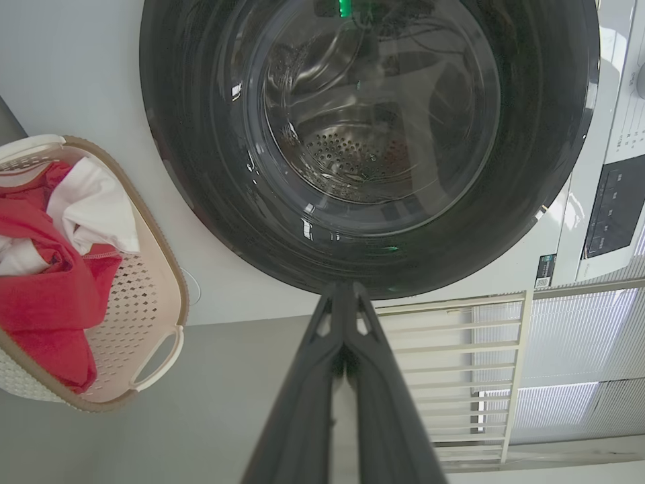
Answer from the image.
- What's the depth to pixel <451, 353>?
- 1.954 metres
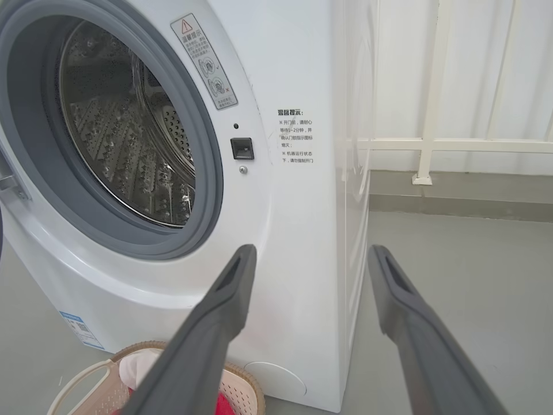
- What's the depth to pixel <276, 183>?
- 0.288 metres
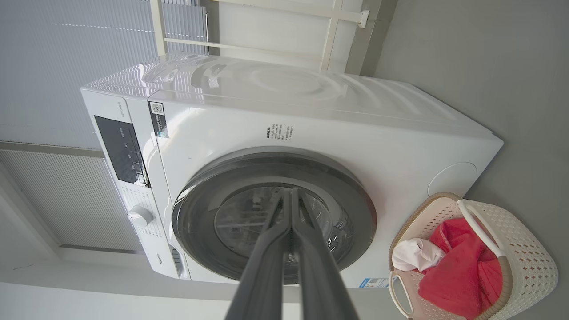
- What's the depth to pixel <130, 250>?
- 2.020 metres
